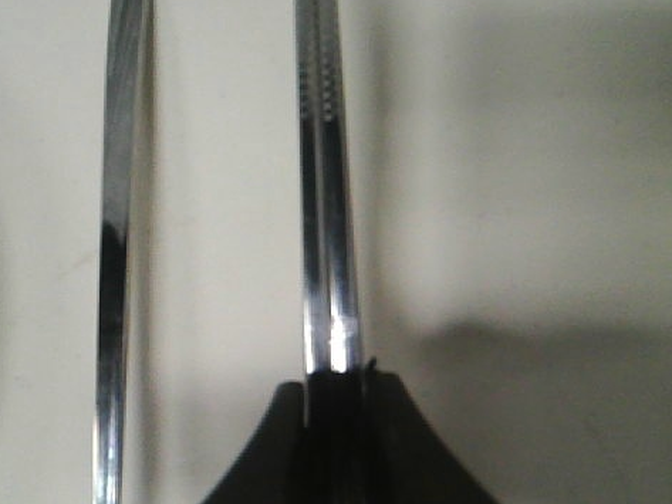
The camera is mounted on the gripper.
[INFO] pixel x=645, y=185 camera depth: 13.0 centimeters
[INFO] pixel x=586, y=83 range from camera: 13.4 centimeters
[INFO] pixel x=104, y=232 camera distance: 15.7 centimeters
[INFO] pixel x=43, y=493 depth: 15.9 centimeters
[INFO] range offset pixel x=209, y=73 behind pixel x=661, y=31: 2.4 centimeters
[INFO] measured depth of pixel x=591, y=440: 13.0 centimeters
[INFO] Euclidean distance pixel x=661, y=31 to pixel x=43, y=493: 16.1 centimeters
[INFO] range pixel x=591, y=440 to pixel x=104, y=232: 11.0 centimeters
